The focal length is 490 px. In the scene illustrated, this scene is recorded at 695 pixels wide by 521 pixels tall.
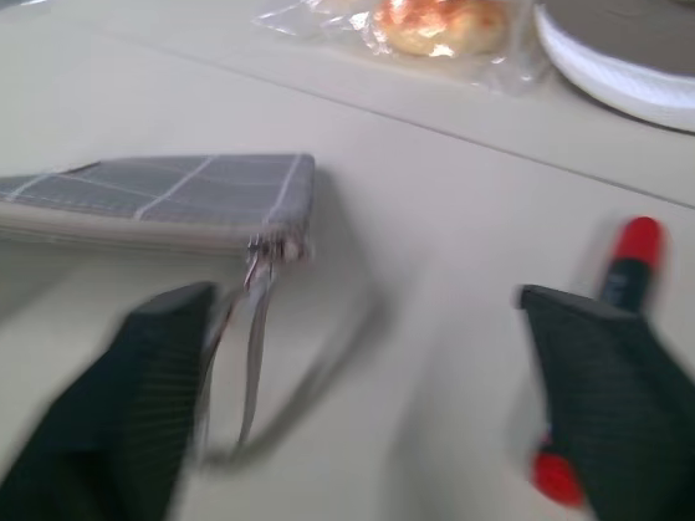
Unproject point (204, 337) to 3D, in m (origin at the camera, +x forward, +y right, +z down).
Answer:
(0.089, -0.026, 0.014)

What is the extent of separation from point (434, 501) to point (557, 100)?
237 mm

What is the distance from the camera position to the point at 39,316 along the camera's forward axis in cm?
19.0

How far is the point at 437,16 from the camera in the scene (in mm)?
324

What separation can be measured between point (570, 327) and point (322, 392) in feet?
0.310

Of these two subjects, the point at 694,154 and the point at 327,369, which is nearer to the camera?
the point at 327,369

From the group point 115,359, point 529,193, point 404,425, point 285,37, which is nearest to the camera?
point 115,359

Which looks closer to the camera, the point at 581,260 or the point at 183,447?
the point at 183,447

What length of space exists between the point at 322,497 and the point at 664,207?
0.602 feet

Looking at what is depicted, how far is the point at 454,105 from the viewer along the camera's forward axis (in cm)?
29.1

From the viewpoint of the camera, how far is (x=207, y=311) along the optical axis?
0.092m

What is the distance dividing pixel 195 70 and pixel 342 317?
271mm

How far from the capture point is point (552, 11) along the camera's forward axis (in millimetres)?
286

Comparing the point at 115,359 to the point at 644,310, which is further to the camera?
the point at 644,310

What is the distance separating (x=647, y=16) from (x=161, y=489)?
30.1cm

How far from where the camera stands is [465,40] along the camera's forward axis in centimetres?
32.4

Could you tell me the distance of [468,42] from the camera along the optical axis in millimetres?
324

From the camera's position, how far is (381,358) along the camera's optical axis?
0.554 ft

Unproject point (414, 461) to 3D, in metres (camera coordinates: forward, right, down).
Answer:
(0.143, 0.019, 0.058)

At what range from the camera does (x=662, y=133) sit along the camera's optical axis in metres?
0.252

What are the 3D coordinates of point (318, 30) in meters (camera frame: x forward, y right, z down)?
(0.387, -0.023, -0.182)

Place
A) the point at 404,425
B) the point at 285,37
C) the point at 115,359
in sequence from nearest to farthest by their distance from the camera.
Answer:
the point at 115,359, the point at 404,425, the point at 285,37

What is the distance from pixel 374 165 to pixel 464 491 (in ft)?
0.534
